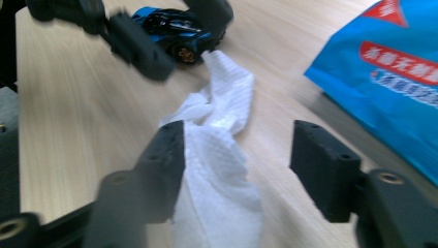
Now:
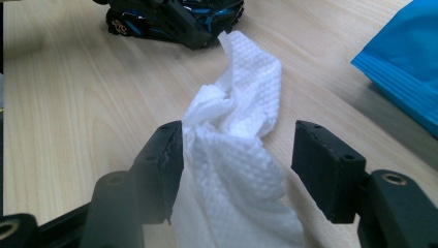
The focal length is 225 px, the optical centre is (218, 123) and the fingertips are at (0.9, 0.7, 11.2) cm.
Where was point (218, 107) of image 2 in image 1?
[200, 110]
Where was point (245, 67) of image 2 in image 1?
[223, 79]
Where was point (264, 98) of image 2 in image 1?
[237, 103]
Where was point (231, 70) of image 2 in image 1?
[212, 82]
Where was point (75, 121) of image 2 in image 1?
[82, 128]
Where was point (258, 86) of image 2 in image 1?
[232, 94]
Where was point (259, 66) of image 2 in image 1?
[235, 78]
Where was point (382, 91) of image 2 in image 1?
[329, 96]
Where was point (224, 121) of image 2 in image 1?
[205, 121]
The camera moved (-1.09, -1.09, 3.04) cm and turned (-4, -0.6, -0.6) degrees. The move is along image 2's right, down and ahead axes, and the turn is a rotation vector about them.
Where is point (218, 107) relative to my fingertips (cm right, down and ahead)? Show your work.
Same point in image 1: (200, 110)
Lens distortion: small
Corrected for the turn = (200, 110) rotated by (4, 0.6, 0.6) degrees = (202, 94)
Shift in x = 202 - 218 = -16 px
Pixels from centre = 202 - 218 = -16 px
Depth = (focal length * move right - pixels from centre * move ahead) / shift = (225 * (-1.09) - (-16) * 3.04) / (-16) = (-245.25 - (-48.64)) / (-16) = -196.61 / (-16) = 12.3 cm
Right of the camera = (x - centre x) * depth / focal length = (218 - 218) * 12.3 / 225 = 0.0 cm
Down from the camera = (y - centre y) * depth / focal length = (107 - 123) * 12.3 / 225 = -0.9 cm
From the fingertips = (right, down, depth) - fingertips = (0.0, -0.9, 12.3) - (0.9, 0.7, 11.2) = (-0.9, -1.6, 1.1) cm
Between the fingers? maybe
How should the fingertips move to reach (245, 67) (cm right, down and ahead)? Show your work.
Same point in image 1: (223, 79)
Lens distortion: small
Corrected for the turn = (223, 79) rotated by (4, 0.6, 0.6) degrees = (226, 62)
Shift in x = 226 - 245 = -19 px
Pixels from centre = 226 - 218 = 8 px
Depth = (focal length * move right - pixels from centre * move ahead) / shift = (225 * (-1.09) - 8 * 3.04) / (-19) = (-245.25 - 24.32) / (-19) = -269.57 / (-19) = 14.2 cm
Right of the camera = (x - centre x) * depth / focal length = (245 - 218) * 14.2 / 225 = 1.7 cm
Down from the camera = (y - centre y) * depth / focal length = (67 - 123) * 14.2 / 225 = -3.5 cm
From the fingertips = (right, down, depth) - fingertips = (1.7, -3.5, 14.2) - (0.9, 0.7, 11.2) = (0.8, -4.2, 3.0) cm
Between the fingers? no
